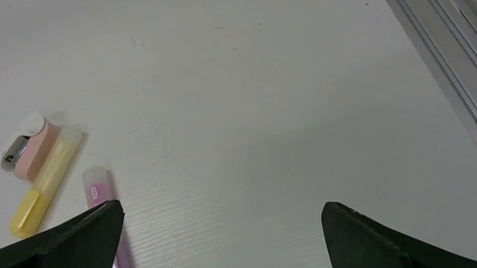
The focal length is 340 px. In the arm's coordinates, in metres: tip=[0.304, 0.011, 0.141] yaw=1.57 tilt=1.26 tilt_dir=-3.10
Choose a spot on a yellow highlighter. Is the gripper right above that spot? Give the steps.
Yellow highlighter: at (25, 222)
Spot straight below the gripper: (250, 253)
Gap right in the picture: about -0.204 m
Gap up in the picture: about 0.031 m
Picture right, in the arm's axes = (cos(yaw), sin(yaw)) = (cos(1.57), sin(1.57)) = (0.001, 1.000)
Picture up, in the arm's axes = (-sin(yaw), cos(yaw)) = (-1.000, 0.001)
Move = gap right * picture right + gap up * picture up = -0.204 * (0.001, 1.000) + 0.031 * (-1.000, 0.001) = (-0.031, -0.204) m
Goal = tip + move = (0.304, 0.011) + (-0.031, -0.204) = (0.273, -0.193) m
Length of the move = sqrt((-0.031)^2 + (-0.204)^2) = 0.206 m
Lined up (within 0.02 m)? 0.206 >= 0.02, so no
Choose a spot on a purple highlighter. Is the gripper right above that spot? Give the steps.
Purple highlighter: at (96, 177)
Spot straight below the gripper: (250, 253)
Gap right in the picture: about -0.142 m
Gap up in the picture: about 0.072 m
Picture right, in the arm's axes = (cos(yaw), sin(yaw)) = (cos(1.57), sin(1.57)) = (0.001, 1.000)
Picture up, in the arm's axes = (-sin(yaw), cos(yaw)) = (-1.000, 0.001)
Move = gap right * picture right + gap up * picture up = -0.142 * (0.001, 1.000) + 0.072 * (-1.000, 0.001) = (-0.072, -0.142) m
Goal = tip + move = (0.304, 0.011) + (-0.072, -0.142) = (0.232, -0.131) m
Length of the move = sqrt((-0.072)^2 + (-0.142)^2) = 0.159 m
Lined up (within 0.02 m)? 0.159 >= 0.02, so no
